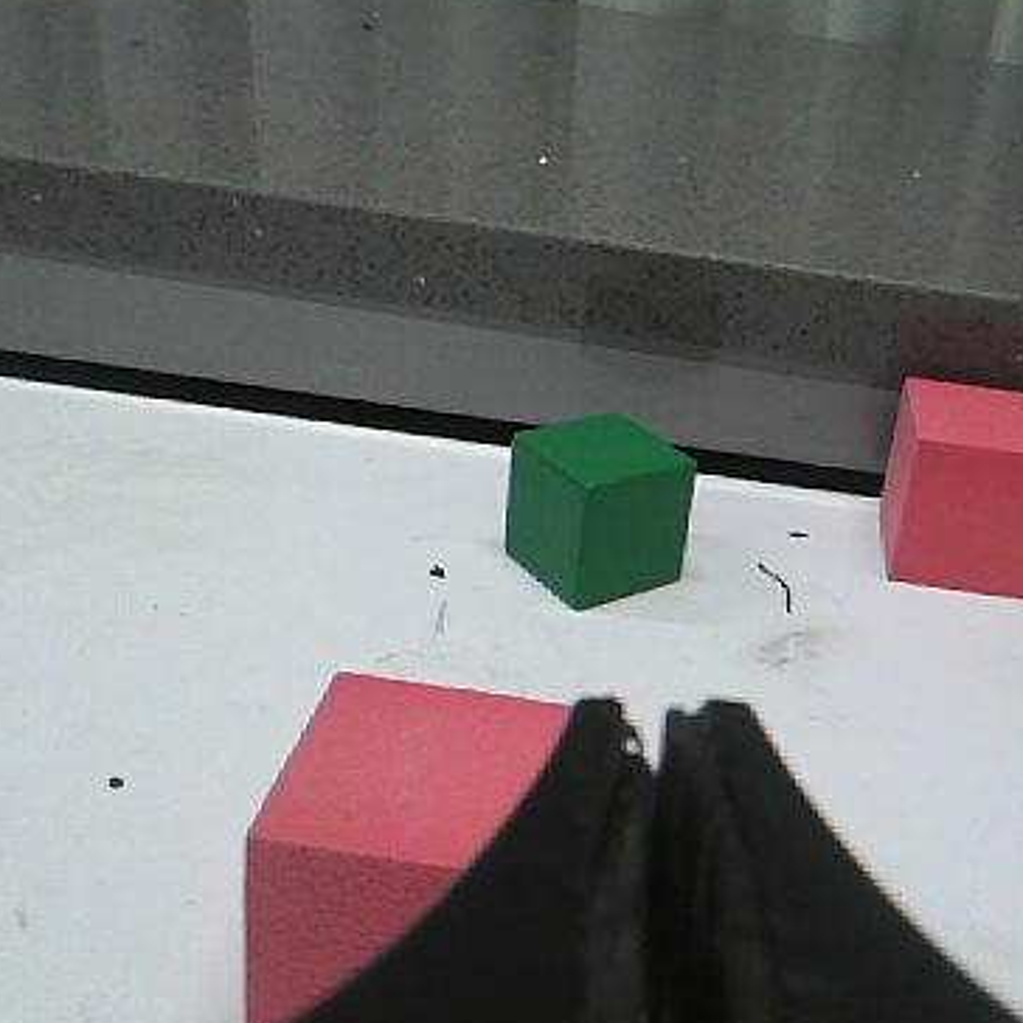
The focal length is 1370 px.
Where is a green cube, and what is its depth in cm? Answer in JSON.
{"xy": [597, 510], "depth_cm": 46.3}
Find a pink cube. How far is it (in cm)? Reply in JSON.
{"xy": [397, 833], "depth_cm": 28.3}
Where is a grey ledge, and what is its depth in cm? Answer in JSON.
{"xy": [622, 212], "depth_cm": 58.6}
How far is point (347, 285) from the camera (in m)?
0.57
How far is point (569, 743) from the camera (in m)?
0.11
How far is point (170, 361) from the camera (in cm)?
59.2
